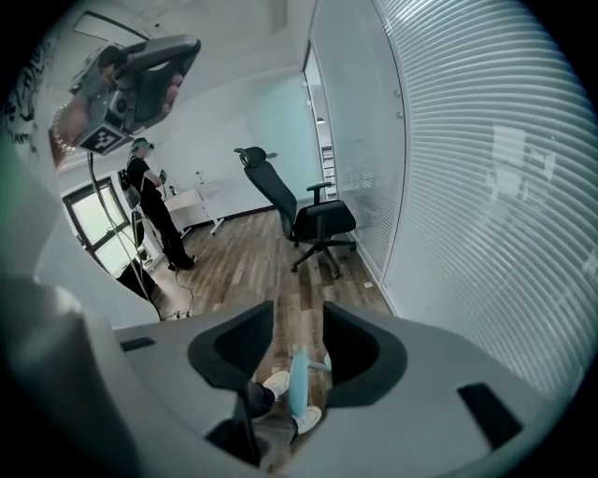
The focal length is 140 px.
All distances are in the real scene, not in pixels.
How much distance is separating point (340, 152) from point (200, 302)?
2.069 meters

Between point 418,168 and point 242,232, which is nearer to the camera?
point 418,168

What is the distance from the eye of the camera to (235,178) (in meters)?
2.436

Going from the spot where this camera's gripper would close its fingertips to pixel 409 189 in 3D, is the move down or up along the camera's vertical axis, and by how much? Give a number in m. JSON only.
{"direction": "up", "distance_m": 0.269}

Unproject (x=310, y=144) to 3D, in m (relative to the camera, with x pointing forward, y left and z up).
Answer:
(2.216, -0.196, 1.608)

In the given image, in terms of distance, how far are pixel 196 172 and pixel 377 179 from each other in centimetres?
305.5

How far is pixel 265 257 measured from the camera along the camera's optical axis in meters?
1.603

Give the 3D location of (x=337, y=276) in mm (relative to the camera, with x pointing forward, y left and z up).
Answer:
(1158, -330, -359)

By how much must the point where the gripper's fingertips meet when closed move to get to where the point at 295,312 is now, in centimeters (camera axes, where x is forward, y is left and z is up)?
(86.4, 2.2, -52.5)

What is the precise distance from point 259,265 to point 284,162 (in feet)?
6.117

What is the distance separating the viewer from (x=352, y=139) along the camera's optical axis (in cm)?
95.9

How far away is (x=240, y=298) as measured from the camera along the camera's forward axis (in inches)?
45.26

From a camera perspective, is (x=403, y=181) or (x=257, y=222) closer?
(x=403, y=181)

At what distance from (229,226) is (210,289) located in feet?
5.163

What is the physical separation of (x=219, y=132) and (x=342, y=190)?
2.374m

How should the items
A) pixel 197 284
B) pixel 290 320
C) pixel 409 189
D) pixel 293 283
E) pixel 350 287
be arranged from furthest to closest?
pixel 197 284
pixel 293 283
pixel 350 287
pixel 290 320
pixel 409 189

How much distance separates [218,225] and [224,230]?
0.284m

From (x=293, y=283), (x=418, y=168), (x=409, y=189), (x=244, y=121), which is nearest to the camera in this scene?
(x=418, y=168)

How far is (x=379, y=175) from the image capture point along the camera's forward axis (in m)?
0.758

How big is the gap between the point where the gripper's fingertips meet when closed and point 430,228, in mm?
662

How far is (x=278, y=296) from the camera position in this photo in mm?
1117

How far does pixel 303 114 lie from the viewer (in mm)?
1938

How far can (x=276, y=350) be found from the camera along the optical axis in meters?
0.747

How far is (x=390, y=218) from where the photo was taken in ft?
2.479

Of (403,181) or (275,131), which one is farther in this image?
(275,131)

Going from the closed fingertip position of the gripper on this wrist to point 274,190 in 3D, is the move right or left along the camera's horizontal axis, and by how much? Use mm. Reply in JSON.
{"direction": "left", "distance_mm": 180}

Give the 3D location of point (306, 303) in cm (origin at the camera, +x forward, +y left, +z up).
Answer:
(101.5, -5.7, -53.0)
